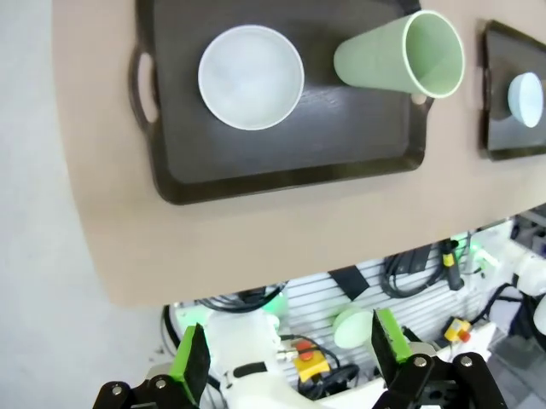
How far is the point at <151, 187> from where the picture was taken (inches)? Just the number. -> 14.6
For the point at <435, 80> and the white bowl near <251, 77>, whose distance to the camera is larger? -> white bowl near <251, 77>
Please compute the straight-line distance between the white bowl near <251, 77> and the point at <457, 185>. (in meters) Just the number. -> 0.520
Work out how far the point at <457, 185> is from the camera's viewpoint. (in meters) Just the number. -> 0.603
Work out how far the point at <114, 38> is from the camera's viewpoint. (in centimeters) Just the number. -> 28.9
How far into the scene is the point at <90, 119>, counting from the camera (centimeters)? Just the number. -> 31.4
